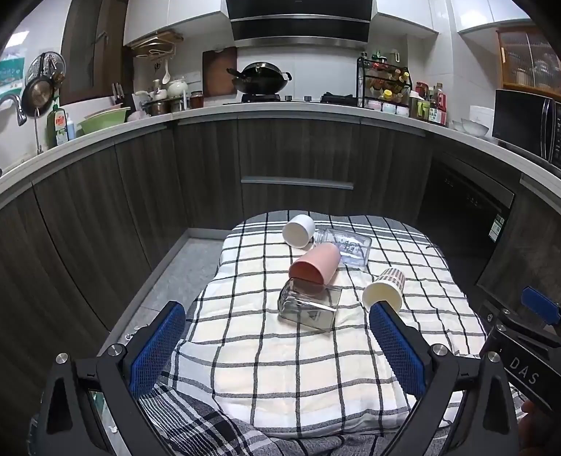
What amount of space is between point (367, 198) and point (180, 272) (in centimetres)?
111.2

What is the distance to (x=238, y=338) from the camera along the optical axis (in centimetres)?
31.9

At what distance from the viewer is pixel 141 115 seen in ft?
3.740

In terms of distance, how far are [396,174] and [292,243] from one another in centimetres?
82.8

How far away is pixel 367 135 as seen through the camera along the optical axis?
0.968 meters

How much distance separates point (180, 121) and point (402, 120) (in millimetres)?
1141

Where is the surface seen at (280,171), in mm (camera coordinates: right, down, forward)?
(1, -293, 1128)

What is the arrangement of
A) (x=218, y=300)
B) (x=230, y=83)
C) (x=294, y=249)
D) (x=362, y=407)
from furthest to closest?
(x=230, y=83)
(x=294, y=249)
(x=218, y=300)
(x=362, y=407)

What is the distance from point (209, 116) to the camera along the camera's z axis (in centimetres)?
100.7

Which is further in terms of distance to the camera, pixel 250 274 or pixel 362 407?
pixel 250 274

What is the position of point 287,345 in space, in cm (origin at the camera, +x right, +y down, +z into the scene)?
(1.1, 18.1, 31.2)

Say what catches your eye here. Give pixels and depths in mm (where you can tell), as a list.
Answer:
- checked cloth (280, 364): 283 mm
- square clear glass (309, 307)
- small table (255, 283): 433 mm
- white cup (299, 231): 518 mm
- pink cup (314, 264): 378 mm
- printed clear glass (347, 247)

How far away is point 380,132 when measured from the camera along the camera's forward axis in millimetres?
947

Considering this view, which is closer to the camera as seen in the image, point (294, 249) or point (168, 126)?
point (294, 249)

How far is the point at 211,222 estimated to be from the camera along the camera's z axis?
1.339m

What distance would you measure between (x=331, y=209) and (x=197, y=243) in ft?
2.848

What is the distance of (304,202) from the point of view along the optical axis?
1195mm

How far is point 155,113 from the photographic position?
1.336m
